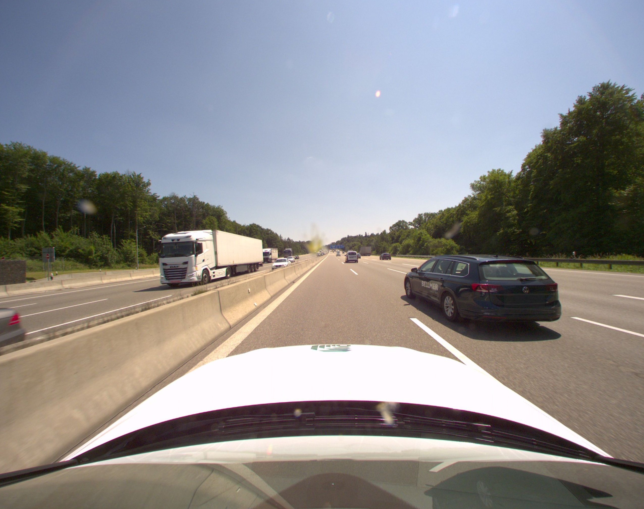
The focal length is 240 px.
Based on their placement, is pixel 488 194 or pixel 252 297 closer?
pixel 252 297

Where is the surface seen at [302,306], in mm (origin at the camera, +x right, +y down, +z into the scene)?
(-542, 1483, 7067)

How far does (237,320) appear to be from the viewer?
5516 mm

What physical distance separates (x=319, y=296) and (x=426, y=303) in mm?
3566

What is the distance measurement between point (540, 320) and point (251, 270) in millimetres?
27242

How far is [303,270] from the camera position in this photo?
19.3 metres

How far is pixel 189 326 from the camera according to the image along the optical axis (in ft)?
13.1

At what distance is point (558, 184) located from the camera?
3239 centimetres

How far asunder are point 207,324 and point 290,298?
13.8 ft

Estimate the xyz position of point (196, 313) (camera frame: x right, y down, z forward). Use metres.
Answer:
(-2.15, 0.99, 4.25)

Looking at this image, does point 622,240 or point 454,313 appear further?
point 622,240

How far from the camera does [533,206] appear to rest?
34.9 m

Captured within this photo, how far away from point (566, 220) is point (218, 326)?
41133 mm

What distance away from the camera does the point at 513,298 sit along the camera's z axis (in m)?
3.51

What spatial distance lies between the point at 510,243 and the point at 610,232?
14316 mm

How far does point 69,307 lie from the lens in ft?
16.5

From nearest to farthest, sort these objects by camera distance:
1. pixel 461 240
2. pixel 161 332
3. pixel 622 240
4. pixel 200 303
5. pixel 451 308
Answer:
pixel 161 332 < pixel 200 303 < pixel 451 308 < pixel 622 240 < pixel 461 240

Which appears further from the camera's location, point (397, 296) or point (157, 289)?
point (157, 289)

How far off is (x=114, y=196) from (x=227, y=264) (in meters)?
73.9

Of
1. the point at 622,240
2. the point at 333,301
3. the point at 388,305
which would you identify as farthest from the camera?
the point at 622,240

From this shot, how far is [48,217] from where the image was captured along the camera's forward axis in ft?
223

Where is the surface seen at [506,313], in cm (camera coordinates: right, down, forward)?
(274, 86, 359)

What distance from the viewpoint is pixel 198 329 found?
13.8 ft
